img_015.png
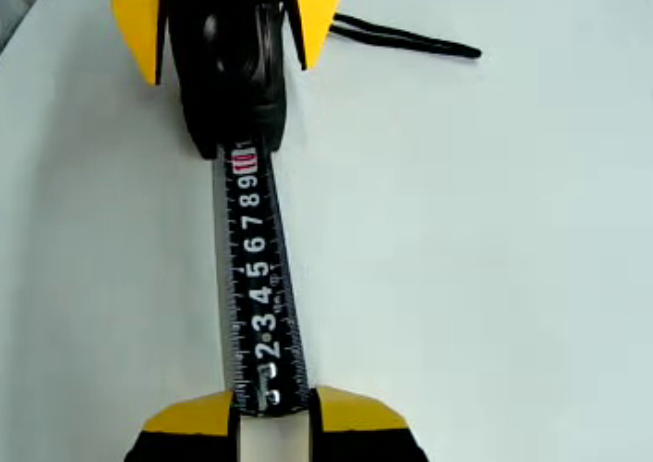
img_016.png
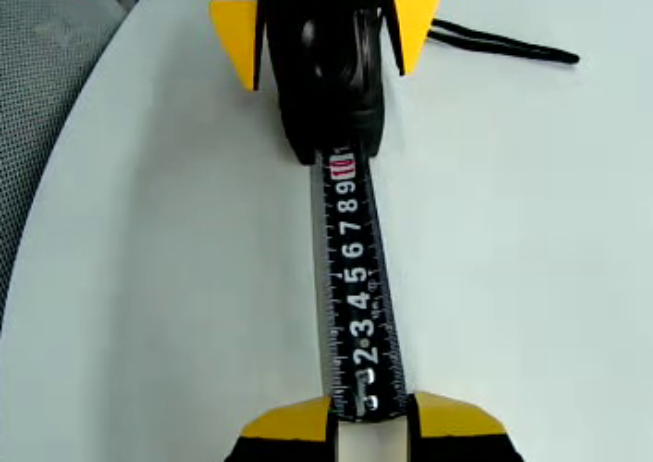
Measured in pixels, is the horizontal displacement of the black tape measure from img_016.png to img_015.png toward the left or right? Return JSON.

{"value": "left"}

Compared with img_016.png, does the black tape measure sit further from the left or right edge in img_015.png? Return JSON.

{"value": "right"}

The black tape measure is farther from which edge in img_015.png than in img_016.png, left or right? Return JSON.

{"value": "right"}

